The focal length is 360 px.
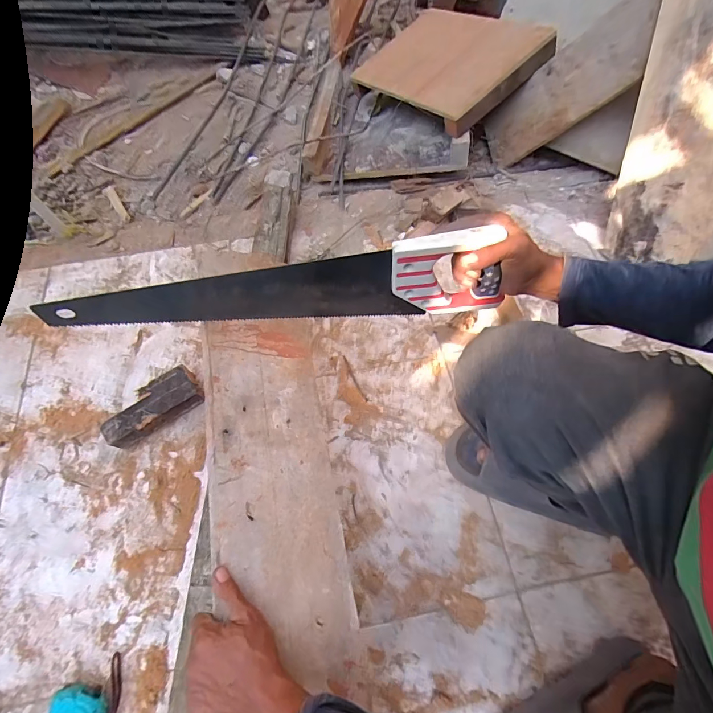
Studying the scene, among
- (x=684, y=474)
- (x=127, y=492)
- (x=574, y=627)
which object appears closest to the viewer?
(x=684, y=474)

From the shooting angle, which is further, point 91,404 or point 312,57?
point 312,57

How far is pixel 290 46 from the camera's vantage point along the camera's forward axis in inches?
50.72

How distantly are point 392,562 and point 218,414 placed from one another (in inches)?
13.89

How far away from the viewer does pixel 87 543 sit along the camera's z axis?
0.581 meters

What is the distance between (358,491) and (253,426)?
0.767 feet

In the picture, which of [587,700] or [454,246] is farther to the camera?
[587,700]

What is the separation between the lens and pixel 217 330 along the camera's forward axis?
519 mm

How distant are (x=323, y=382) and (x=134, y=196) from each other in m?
0.791

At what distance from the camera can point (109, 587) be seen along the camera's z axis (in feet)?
1.821

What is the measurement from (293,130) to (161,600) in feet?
3.946

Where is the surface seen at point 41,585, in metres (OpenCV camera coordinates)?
(-0.482, 0.351, 0.557)

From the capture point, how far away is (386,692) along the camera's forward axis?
1.646 feet

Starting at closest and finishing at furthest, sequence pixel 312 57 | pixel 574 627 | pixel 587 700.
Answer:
pixel 587 700, pixel 574 627, pixel 312 57

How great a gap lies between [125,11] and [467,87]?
1.290 meters

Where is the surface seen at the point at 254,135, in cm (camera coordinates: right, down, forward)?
(-30.7, -66.8, 110.0)

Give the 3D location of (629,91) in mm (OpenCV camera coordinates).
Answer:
(534, -518, 714)

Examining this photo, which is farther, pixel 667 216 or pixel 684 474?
pixel 667 216

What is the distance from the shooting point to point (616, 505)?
35.5 cm

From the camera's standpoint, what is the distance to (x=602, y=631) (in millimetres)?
527

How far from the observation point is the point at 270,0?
1473 mm

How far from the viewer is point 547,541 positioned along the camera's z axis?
576 millimetres

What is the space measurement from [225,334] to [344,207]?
542 millimetres
